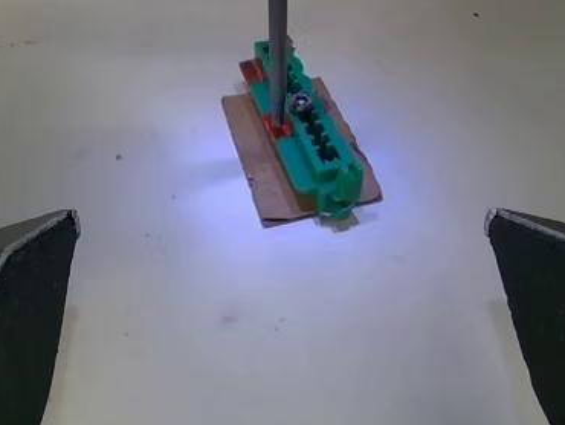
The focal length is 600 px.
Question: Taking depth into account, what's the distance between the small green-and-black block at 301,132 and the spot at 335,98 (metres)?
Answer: 0.032 metres

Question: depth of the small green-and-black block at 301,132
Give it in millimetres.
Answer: 131 millimetres

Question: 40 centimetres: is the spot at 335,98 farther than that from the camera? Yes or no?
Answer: no

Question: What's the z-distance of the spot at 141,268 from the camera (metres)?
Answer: 0.129 metres

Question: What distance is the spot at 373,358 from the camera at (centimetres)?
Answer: 11.7 centimetres

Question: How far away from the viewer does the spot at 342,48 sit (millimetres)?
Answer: 169 millimetres

